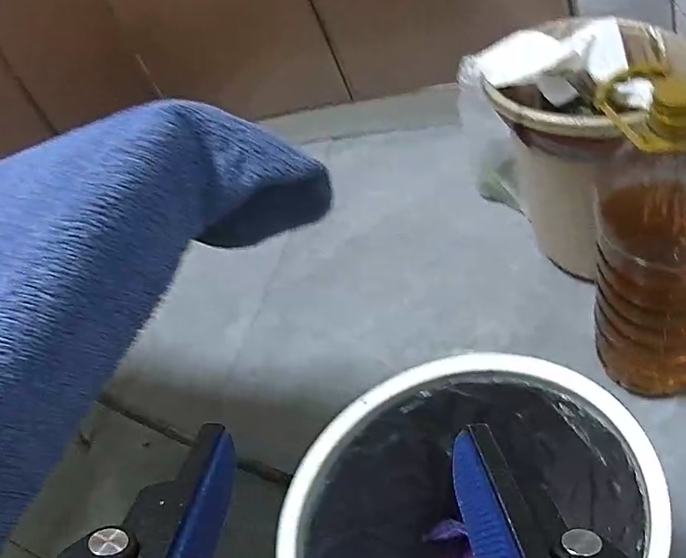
Q1. in the picture how much farther away the beige bucket seen at (562,176) is than the surface at (573,539)
Use millimetres. No need to be exact.
A1. about 490 millimeters

Q2. From the camera's point of view, how much farther is the surface at (317,117) than the surface at (375,227)? Use millimetres. No need to be exact.
A2. about 195 millimeters

Q3. Depth estimate for the surface at (604,456), please. Use millimetres. No need to be exact.
A3. about 315 millimeters

Q4. Calculate the distance from the beige bucket seen at (562,176) to the surface at (573,539). Use millimetres. No need to be exact.
A4. about 555 millimeters

Q5. Give the depth of the surface at (384,131) relative to the camera. Use millimetres. No need to be exact.
A5. about 1113 millimeters

Q6. What depth does the camera see the surface at (237,85) at? Use millimetres. No need to be exact.
A6. about 1105 millimeters

